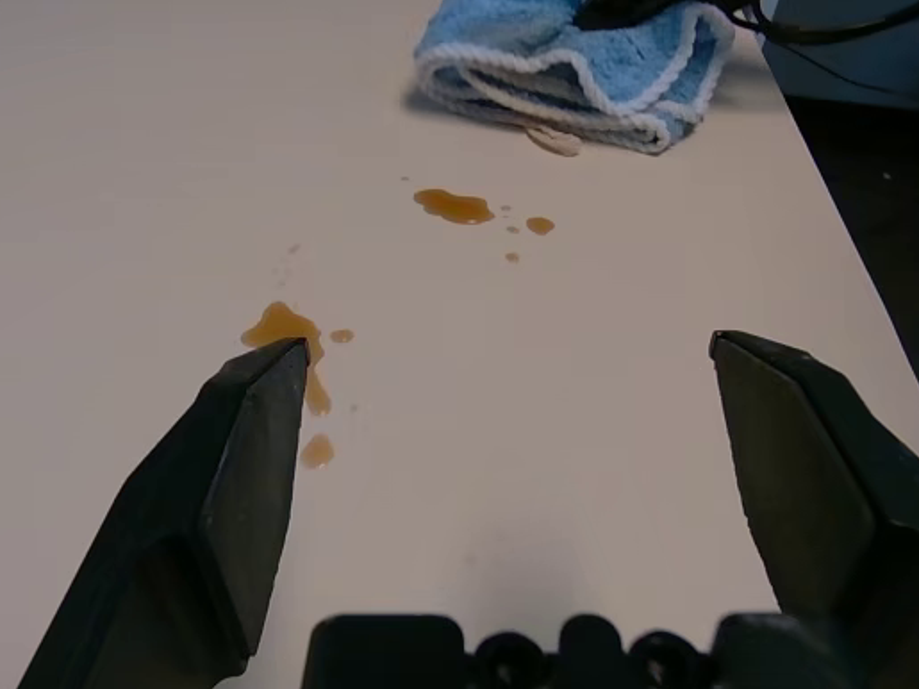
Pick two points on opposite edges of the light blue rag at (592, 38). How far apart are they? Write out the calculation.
True size ≈ 17.7 cm
Edge pixels: (440, 8), (721, 64)
Size in pixels = sqrt((721 - 440)^2 + (64 - 8)^2) = 287 px
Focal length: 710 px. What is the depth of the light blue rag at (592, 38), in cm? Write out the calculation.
Depth = focal length * true size / size in pixels = 710 * 17.7 / 287 = 43.8 cm
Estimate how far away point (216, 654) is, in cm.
8.6
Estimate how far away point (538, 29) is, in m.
0.397
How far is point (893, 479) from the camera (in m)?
0.080
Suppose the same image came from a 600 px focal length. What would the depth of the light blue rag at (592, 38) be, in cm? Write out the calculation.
Depth = focal length * true size / size in pixels = 600 * 17.7 / 287 = 37.0 cm
